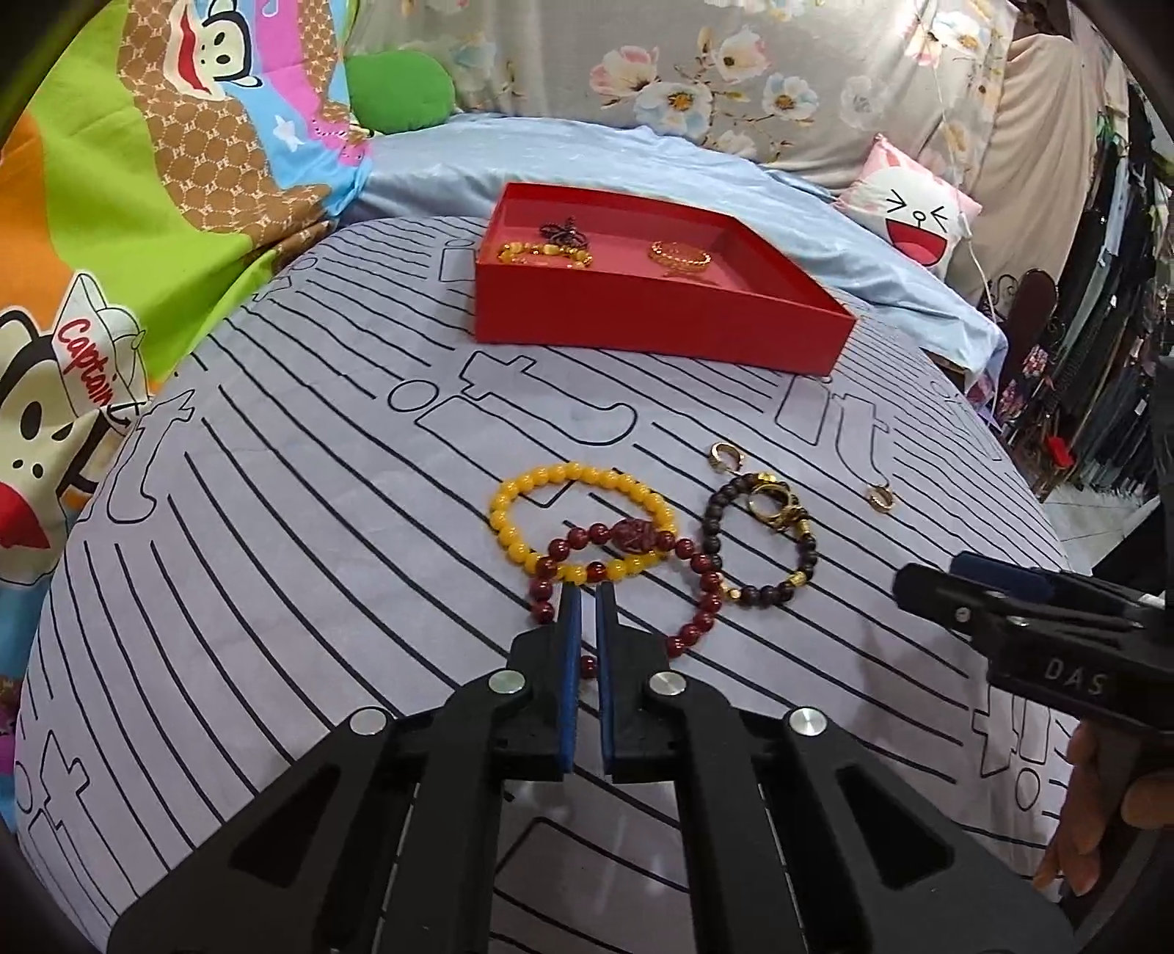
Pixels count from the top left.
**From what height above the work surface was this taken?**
0.139 metres

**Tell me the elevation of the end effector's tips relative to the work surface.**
0.020 metres

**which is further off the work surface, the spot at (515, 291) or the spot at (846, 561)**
the spot at (515, 291)

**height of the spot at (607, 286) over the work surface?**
0.042 metres

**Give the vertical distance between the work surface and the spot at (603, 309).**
0.028 metres

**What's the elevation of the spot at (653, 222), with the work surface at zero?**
0.021 metres

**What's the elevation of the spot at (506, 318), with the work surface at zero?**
0.017 metres

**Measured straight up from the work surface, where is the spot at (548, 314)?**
0.022 metres

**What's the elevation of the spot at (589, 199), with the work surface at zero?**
0.036 metres

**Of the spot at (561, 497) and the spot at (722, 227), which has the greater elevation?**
the spot at (722, 227)

